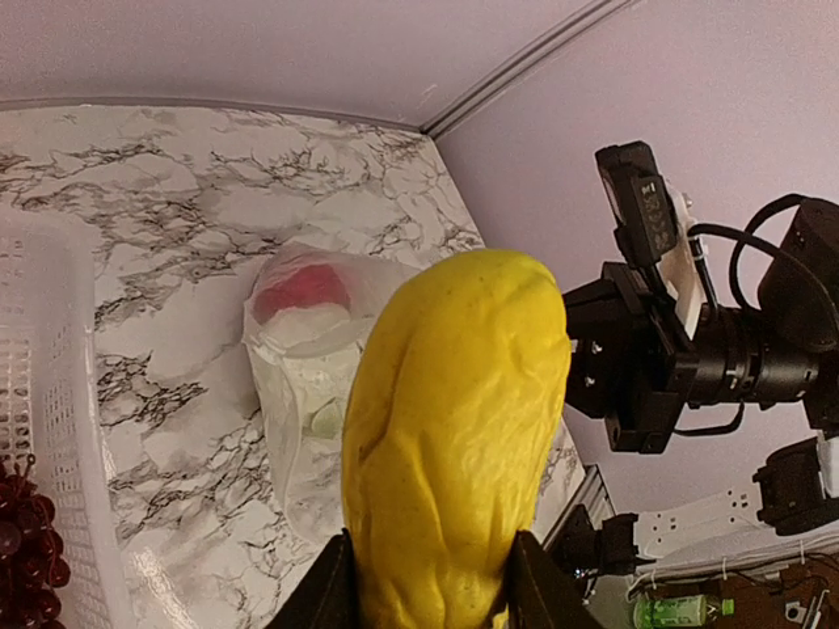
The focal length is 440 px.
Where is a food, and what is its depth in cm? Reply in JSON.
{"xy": [455, 409], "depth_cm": 7.2}
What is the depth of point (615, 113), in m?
0.62
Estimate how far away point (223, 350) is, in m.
0.37
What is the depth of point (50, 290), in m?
0.21
